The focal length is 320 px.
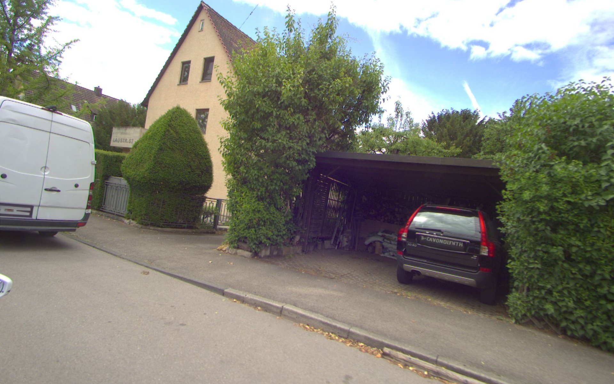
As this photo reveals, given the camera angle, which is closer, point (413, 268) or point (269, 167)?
point (413, 268)

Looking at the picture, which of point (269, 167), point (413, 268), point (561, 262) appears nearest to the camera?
point (561, 262)

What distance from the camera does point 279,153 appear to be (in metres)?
7.50

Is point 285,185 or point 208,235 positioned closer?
point 285,185

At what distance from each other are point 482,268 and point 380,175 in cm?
391

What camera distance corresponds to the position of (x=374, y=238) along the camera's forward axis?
10.8 meters

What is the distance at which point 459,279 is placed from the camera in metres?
5.52

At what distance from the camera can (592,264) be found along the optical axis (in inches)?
163

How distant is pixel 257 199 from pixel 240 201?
1.25ft

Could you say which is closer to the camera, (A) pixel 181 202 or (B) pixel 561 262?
(B) pixel 561 262

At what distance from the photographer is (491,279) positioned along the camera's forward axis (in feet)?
18.3

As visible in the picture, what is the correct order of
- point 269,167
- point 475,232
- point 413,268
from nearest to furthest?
point 413,268
point 475,232
point 269,167

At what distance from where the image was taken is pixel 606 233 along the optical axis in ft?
13.0

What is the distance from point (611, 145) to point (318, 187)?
6.24m

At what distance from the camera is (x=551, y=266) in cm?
442

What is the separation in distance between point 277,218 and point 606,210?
227 inches

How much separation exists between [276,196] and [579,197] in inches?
215

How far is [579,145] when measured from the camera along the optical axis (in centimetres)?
423

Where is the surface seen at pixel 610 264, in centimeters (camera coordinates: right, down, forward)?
(381, 78, 398)

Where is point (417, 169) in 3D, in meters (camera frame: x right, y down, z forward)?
(2.32, -0.64, 6.69)

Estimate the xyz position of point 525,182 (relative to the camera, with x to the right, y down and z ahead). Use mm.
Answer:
(3019, -244, 4388)

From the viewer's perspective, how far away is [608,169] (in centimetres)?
398

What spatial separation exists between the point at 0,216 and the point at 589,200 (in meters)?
8.43
